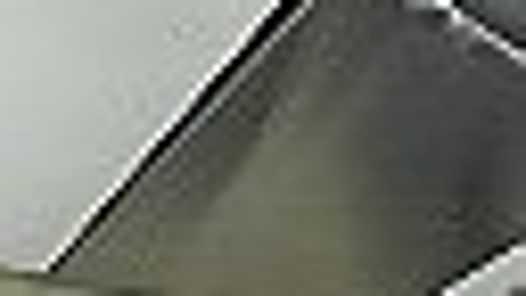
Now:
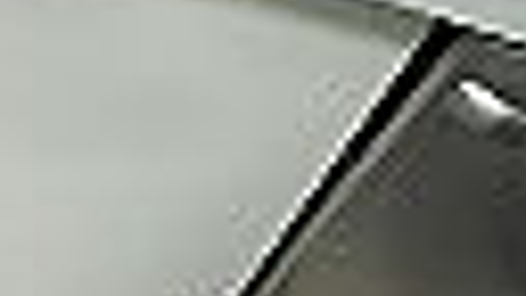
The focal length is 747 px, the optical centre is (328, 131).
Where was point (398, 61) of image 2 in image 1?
out of view
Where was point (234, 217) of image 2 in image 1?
[192, 32]
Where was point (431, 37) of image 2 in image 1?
out of view
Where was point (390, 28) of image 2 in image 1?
out of view
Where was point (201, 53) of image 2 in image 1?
out of view
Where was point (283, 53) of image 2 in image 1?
out of view
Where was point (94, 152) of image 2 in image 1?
out of view
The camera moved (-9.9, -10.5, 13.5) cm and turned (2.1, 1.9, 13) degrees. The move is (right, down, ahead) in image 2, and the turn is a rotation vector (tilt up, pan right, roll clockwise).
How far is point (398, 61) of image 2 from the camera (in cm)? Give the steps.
In image 1: out of view, so can't triangulate
Estimated depth ~ 52.8 cm
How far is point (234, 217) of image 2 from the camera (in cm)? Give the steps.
In image 1: (192, 32)
Lens distortion: small
Corrected for the turn = (192, 32) rotated by (-2.1, -1.9, -13) degrees = (151, 95)
Shift in y = 95 - 217 = -122 px
Pixels from centre = 95 - 131 = -36 px
Depth = (focal length * move down - pixels from centre * move ahead) / shift = (747 * (-10.5) - (-36) * 13.5) / (-122) = (-7843.5 - (-486)) / (-122) = -7357.5 / (-122) = 60.3 cm
